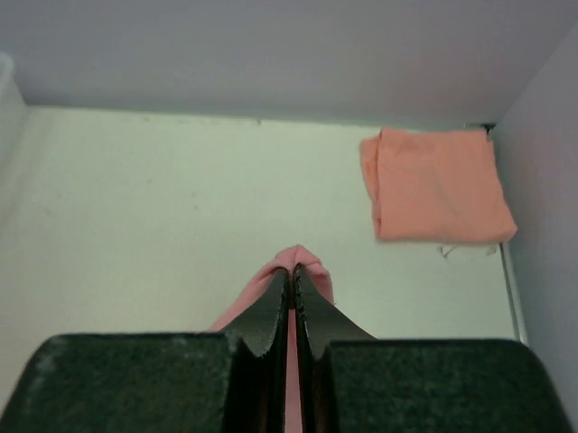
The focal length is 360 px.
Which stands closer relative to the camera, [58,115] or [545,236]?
[545,236]

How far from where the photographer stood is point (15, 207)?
631mm

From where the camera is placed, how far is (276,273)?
136 mm

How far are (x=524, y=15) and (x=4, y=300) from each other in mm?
911

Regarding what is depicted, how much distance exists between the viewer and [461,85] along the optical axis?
0.638m

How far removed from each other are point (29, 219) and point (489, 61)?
33.15 inches

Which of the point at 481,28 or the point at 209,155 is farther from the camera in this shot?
the point at 209,155

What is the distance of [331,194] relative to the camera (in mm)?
645

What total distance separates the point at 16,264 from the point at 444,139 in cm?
78.3

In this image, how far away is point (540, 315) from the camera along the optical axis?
0.560m

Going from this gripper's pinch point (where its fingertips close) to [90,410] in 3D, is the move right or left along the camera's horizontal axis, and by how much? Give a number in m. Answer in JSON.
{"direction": "left", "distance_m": 0.016}

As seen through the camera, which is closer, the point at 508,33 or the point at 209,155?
the point at 508,33

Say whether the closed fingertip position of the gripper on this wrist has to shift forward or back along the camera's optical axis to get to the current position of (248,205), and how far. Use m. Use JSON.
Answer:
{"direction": "forward", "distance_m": 0.485}

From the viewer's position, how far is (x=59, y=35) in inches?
23.50

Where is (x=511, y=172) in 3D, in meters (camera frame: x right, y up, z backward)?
(0.406, 0.093, -0.663)

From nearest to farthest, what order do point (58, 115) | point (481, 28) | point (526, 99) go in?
point (481, 28) → point (526, 99) → point (58, 115)

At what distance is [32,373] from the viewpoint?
0.032m

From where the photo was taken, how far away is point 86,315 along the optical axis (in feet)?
1.806

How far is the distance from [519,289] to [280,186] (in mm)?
450

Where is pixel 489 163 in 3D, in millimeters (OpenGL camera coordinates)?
(349, 105, -636)

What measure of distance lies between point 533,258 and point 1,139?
3.177 ft

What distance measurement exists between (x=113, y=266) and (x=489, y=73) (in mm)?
721

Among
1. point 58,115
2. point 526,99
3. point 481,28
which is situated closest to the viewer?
point 481,28

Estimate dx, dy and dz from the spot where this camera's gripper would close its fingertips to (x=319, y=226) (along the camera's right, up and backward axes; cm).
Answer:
(4.1, 1.0, -46.8)

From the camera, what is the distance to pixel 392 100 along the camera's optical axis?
2.237ft

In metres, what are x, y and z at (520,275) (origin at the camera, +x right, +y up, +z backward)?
(0.386, -0.092, -0.606)

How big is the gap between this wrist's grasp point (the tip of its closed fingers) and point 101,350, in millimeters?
118
